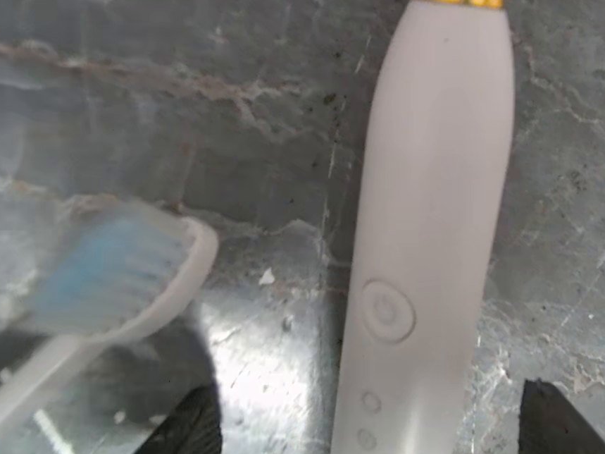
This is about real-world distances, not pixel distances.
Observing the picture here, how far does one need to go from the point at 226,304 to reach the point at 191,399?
20 mm

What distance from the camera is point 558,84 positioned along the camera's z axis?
0.089 metres

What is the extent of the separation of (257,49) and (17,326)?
6.0cm

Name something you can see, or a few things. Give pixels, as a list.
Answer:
- toothbrush (435, 160)

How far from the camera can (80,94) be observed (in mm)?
77

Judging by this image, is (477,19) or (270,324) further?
(270,324)

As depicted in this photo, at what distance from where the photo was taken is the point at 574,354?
0.120 meters

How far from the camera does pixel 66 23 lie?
7.3 centimetres

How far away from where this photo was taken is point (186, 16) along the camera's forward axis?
0.074 meters

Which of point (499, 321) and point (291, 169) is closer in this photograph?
point (291, 169)

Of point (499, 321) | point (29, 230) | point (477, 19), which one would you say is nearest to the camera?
point (477, 19)

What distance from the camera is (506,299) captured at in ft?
0.356

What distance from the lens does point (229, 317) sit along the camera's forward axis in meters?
0.098

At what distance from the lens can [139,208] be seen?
8.6 cm

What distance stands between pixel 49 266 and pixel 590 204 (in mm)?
110

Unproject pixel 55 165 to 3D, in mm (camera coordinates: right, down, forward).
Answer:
(-38, -10, 81)

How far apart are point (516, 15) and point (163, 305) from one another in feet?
0.255

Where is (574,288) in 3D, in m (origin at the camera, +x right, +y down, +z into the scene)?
(0.067, 0.014, 0.111)
